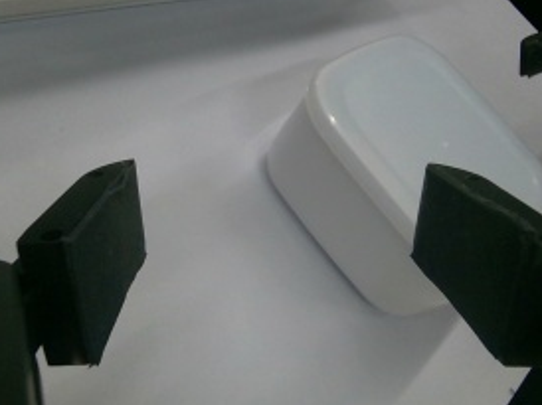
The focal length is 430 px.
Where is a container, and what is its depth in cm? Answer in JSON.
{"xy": [410, 168], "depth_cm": 18.0}
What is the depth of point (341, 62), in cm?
19.2
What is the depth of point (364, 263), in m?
0.201
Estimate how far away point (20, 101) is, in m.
0.192
